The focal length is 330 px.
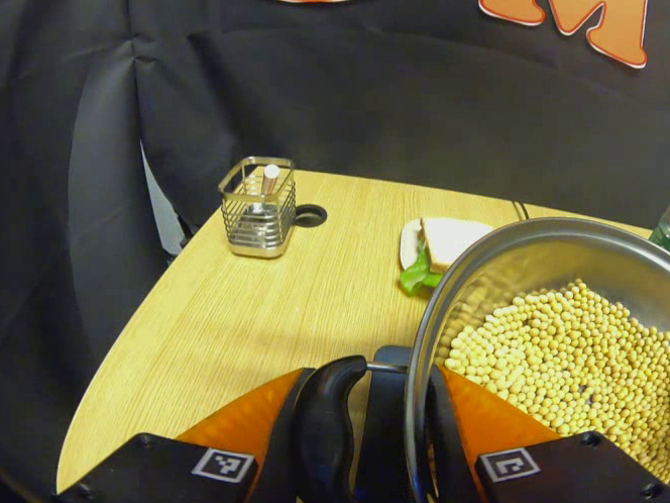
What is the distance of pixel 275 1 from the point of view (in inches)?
14.56

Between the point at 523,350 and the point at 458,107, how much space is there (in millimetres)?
477

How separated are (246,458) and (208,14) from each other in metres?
0.679

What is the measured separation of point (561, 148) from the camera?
0.463m

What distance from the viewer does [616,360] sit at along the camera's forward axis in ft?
0.490

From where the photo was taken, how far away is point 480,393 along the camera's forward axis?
10.2cm

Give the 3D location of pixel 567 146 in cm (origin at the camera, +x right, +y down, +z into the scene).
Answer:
(43.6, -22.1, 45.4)

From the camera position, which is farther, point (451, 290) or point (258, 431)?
point (451, 290)

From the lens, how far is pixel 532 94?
39.9cm

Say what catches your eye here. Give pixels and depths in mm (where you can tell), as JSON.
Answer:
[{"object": "round stainless-steel pot", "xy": [578, 323], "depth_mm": 176}, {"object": "square wire mesh holder", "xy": [258, 208]}, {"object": "white plate", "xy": [412, 242]}, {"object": "light wooden table", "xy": [243, 314]}]

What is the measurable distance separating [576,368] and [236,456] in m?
0.206

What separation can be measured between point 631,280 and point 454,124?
0.439 metres

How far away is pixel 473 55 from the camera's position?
0.380 metres

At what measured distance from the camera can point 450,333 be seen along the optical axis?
0.169 meters

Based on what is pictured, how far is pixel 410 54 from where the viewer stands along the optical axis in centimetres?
40.9

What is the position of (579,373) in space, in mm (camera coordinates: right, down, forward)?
(158, 95, 150)

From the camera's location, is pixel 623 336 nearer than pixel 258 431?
No
